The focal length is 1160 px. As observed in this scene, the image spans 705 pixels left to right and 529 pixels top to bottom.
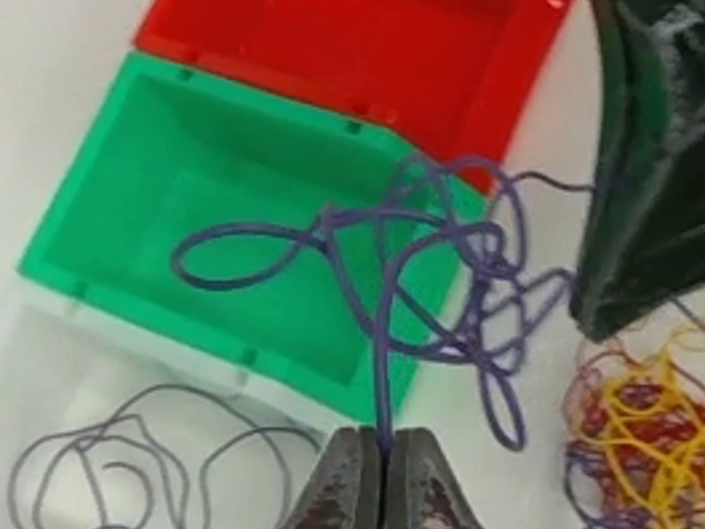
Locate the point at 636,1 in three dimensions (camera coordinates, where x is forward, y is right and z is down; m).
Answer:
(0.286, 0.071, -0.065)

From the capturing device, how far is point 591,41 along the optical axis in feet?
1.94

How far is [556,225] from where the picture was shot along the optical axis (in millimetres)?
564

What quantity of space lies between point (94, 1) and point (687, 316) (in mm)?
377

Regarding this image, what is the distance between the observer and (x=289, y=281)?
58.4cm

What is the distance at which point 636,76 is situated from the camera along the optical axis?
12.10 inches

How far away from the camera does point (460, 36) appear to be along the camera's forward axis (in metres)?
0.60

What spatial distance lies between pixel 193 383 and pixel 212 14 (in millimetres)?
187

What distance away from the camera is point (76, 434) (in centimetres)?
58.6

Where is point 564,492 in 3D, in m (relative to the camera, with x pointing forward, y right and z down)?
(0.520, 0.097, 0.104)

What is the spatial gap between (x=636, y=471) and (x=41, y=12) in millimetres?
427

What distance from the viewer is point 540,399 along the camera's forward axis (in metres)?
0.54

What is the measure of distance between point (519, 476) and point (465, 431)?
0.108 feet

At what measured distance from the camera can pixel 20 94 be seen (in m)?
0.66

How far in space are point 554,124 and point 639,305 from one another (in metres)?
0.24

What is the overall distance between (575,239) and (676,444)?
0.397 ft

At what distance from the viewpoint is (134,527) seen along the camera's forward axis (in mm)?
563

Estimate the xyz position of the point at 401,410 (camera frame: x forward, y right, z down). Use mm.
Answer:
(548, 24, 70)
